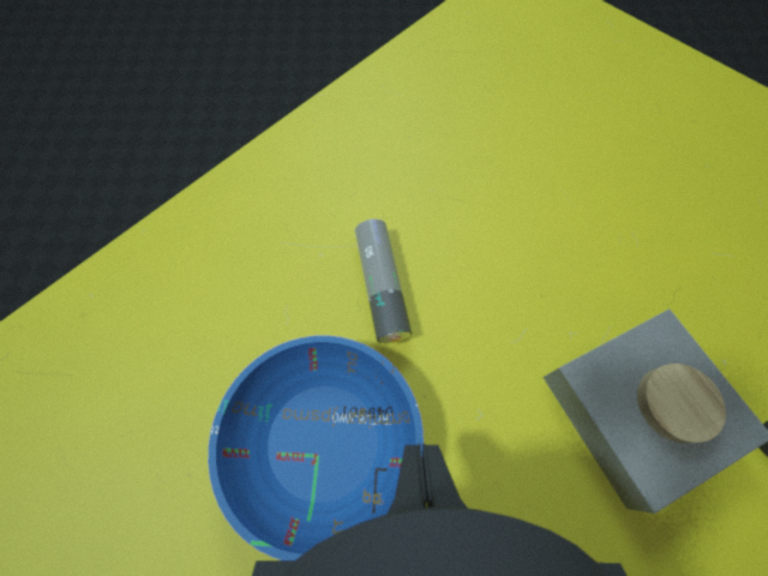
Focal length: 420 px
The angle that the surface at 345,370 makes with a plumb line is 43°.
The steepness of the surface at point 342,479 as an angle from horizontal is 0°.
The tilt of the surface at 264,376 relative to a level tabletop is 58°.
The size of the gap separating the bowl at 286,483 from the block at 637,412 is 6.8 cm.
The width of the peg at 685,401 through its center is 3.3 cm.
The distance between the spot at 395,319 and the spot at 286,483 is 8.9 cm.
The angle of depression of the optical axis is 67°.
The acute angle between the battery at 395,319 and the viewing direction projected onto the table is 12°.
